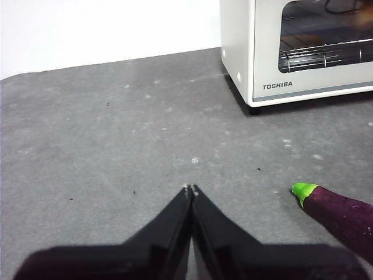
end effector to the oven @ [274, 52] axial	0.26 m
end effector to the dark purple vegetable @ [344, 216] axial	0.08 m
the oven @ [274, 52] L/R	Right
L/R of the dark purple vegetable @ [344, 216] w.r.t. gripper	Right
